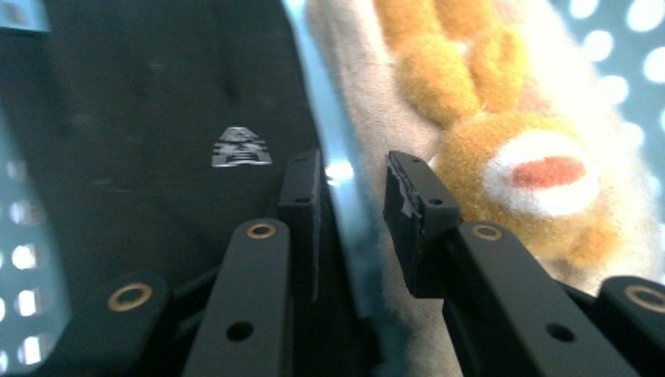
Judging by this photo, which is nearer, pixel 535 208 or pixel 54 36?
pixel 535 208

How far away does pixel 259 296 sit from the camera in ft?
0.181

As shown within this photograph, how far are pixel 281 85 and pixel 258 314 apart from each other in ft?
0.276

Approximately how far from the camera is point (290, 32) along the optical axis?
0.122 meters

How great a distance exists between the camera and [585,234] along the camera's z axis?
8.0cm

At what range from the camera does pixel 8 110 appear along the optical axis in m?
0.107

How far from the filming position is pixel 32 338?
10.4cm

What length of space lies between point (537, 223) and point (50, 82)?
5.50 inches

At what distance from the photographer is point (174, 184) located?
0.343 ft

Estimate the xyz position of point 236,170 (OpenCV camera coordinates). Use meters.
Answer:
(-0.031, -0.006, 0.108)

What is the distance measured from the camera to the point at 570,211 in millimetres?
72

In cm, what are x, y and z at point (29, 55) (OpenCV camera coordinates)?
(-9.2, -4.0, 10.3)

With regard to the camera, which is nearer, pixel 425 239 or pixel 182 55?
pixel 425 239

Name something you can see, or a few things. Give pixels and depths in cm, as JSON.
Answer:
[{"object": "soft toy", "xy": [541, 168], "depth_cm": 7.2}]

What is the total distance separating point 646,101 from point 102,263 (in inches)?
6.39

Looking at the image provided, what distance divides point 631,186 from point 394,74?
7.0 centimetres

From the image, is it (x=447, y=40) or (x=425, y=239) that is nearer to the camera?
(x=425, y=239)

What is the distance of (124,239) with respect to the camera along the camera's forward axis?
10.2 cm
